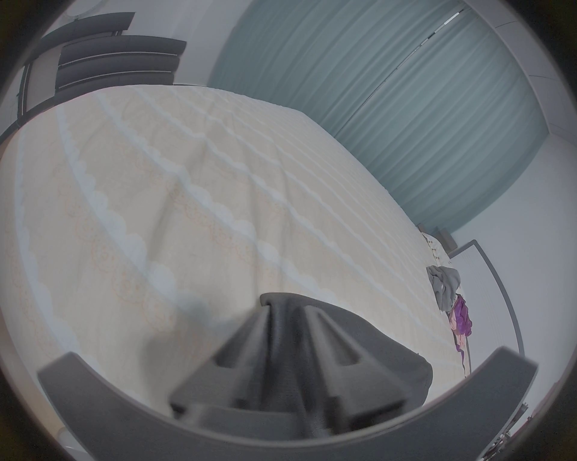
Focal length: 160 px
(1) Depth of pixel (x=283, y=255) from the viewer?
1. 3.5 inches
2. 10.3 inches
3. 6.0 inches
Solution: 3
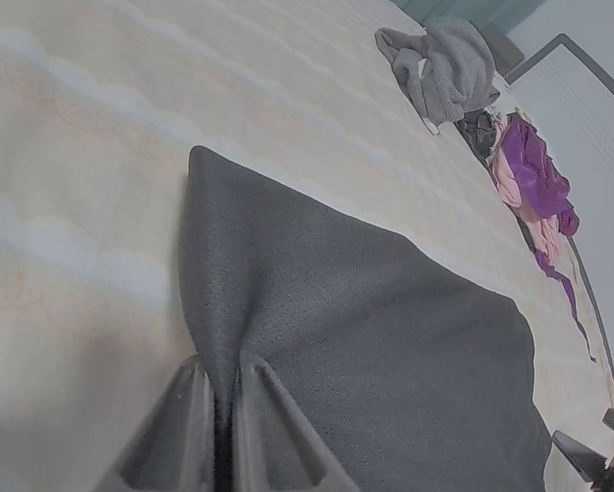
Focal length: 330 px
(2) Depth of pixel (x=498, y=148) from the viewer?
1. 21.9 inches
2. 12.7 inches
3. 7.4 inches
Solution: 1
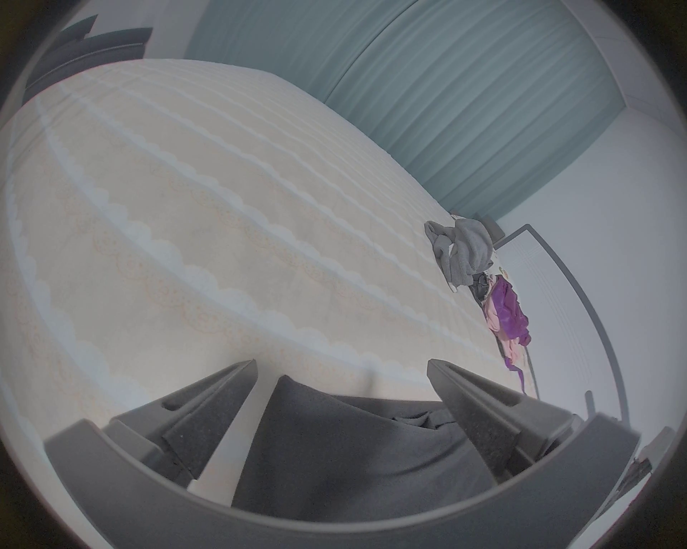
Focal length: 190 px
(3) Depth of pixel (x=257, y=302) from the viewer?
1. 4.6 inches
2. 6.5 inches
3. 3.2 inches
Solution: 1
